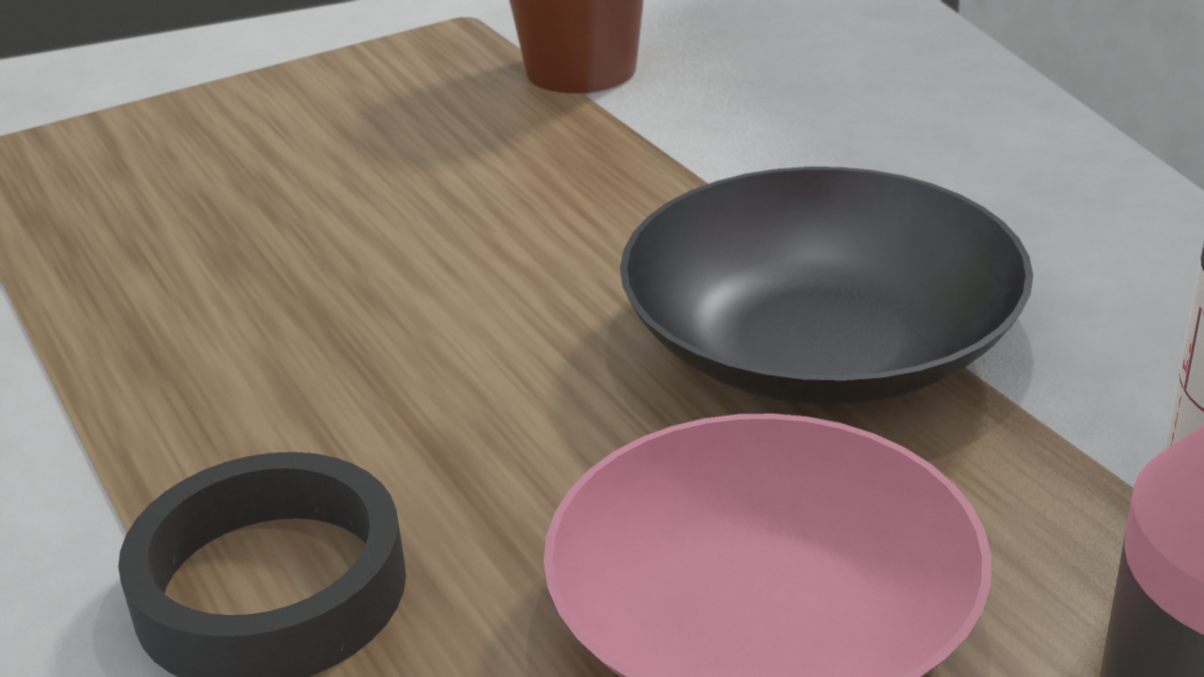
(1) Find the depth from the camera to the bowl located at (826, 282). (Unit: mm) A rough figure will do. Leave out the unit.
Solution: 700
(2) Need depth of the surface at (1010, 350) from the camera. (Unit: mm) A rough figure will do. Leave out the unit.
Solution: 660
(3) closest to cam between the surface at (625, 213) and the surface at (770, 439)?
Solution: surface at (770, 439)
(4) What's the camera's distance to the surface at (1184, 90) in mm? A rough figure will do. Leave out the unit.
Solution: 944
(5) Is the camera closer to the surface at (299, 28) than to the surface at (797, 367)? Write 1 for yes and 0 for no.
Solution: 0
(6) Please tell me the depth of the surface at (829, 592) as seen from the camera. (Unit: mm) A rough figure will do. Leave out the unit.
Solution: 537
